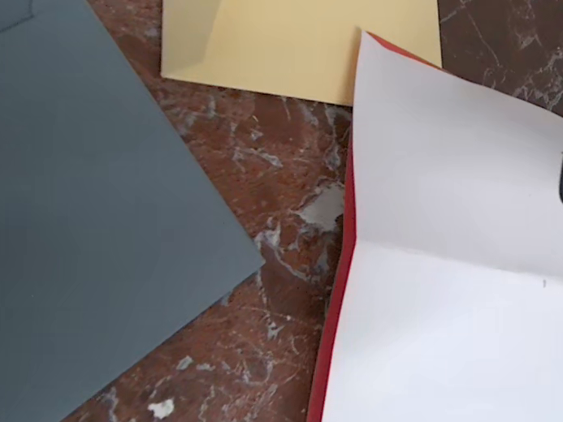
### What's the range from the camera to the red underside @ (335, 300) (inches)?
7.5 inches, roughly.

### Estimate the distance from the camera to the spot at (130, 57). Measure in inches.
Around 7.8 inches.

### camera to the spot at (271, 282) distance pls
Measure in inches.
7.8 inches from the camera.

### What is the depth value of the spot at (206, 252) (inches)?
Maybe 7.6 inches.

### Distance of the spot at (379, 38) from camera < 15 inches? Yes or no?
yes

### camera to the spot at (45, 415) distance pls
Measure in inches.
About 6.9 inches from the camera.

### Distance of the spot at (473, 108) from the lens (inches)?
It's about 9.1 inches away.

